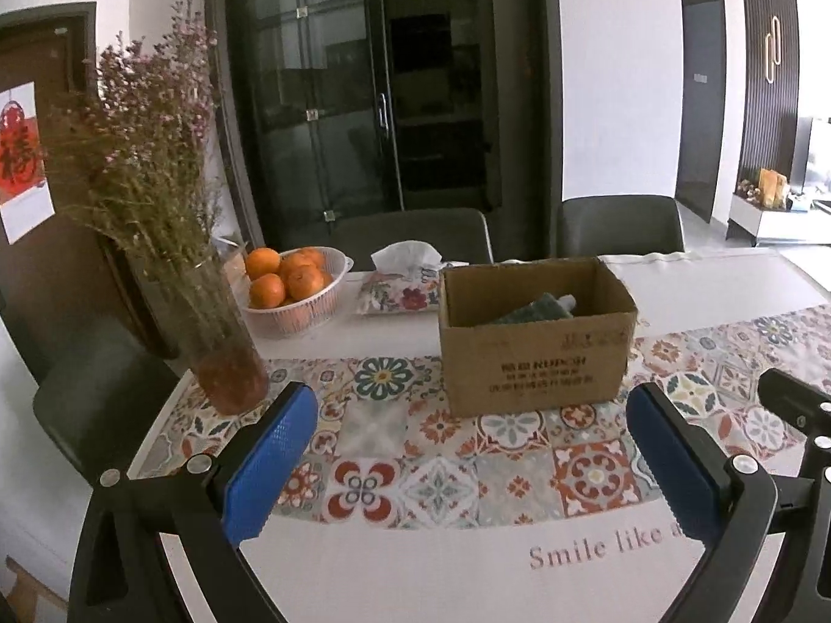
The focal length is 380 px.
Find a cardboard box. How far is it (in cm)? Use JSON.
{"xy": [498, 369], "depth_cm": 42.8}
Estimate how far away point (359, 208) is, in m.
1.73
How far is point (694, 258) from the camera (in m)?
0.81
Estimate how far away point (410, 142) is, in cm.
168.9
